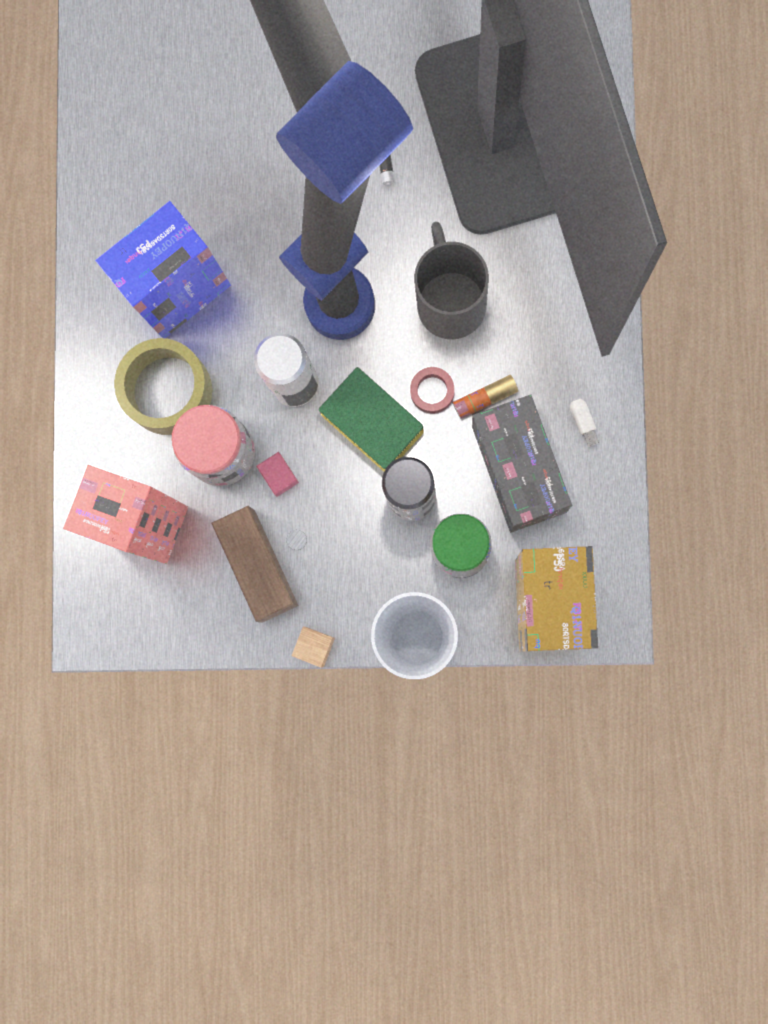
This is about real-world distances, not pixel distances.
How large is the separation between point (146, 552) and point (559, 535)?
0.439 m

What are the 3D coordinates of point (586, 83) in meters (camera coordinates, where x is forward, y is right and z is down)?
(1.055, 0.156, -0.329)

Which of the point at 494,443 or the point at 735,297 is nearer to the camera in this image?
the point at 494,443

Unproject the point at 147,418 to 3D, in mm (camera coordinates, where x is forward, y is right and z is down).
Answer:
(1466, -253, -100)

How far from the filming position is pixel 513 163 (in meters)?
1.513

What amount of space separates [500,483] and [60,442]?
492mm

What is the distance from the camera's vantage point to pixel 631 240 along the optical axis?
106.1 cm

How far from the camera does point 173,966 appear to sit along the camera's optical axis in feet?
6.994

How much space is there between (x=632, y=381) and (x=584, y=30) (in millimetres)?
542

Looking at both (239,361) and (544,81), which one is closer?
(544,81)

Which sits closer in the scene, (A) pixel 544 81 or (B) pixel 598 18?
(A) pixel 544 81

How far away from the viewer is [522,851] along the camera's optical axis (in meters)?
2.122

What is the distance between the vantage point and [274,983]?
2121 mm

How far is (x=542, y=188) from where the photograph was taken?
4.948ft

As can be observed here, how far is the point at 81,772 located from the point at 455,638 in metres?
1.018

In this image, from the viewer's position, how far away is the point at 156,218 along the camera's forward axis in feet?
4.538

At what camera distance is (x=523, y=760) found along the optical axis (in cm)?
213.6
